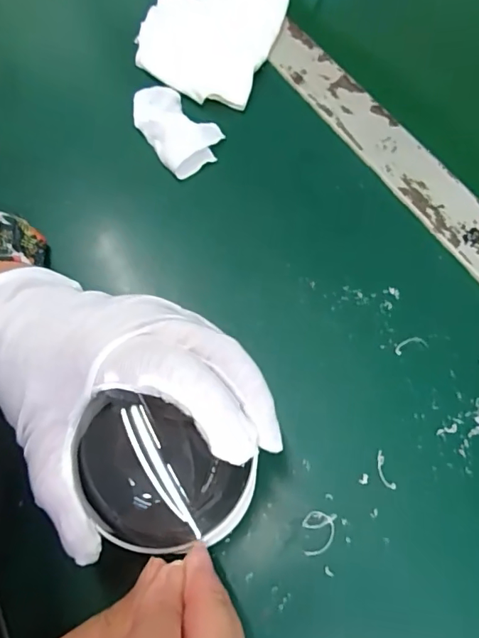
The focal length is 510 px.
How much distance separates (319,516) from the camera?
9.56 inches

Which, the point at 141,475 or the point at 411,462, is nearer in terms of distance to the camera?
the point at 141,475

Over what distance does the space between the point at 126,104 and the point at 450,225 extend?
0.442 m

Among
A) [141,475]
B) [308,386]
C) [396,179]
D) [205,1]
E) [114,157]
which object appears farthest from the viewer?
[114,157]

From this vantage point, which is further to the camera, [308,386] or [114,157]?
[114,157]

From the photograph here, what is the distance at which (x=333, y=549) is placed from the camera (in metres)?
0.237

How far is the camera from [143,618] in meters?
0.161

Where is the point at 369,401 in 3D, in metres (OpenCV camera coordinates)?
(0.069, 0.044, 0.269)

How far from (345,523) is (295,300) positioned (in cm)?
12.4

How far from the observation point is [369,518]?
0.242 meters

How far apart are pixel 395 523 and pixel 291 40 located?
1.206 ft

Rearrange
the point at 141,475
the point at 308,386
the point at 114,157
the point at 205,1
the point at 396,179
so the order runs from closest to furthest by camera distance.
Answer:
the point at 141,475
the point at 308,386
the point at 396,179
the point at 205,1
the point at 114,157

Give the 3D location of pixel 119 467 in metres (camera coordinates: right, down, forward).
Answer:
(-0.048, 0.059, 0.203)

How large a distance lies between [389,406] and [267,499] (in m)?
0.080

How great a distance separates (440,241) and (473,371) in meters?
0.085

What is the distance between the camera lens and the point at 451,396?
26.8cm

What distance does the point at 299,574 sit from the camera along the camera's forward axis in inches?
9.17

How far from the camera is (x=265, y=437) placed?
0.703 feet

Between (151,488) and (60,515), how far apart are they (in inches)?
1.51

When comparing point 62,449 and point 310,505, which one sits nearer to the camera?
point 62,449

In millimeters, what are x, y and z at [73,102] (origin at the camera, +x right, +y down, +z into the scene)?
(-202, -263, 615)

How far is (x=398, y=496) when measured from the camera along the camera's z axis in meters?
0.245

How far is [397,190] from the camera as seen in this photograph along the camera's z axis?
334 mm
